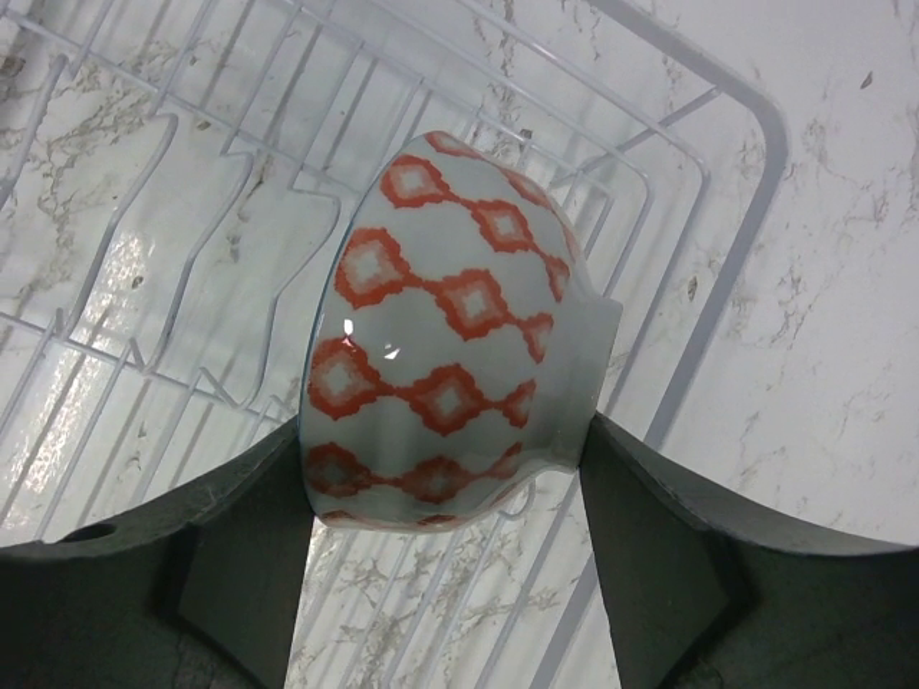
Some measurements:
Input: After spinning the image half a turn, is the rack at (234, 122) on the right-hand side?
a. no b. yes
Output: b
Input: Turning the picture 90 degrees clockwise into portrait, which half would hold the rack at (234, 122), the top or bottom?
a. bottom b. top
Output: b
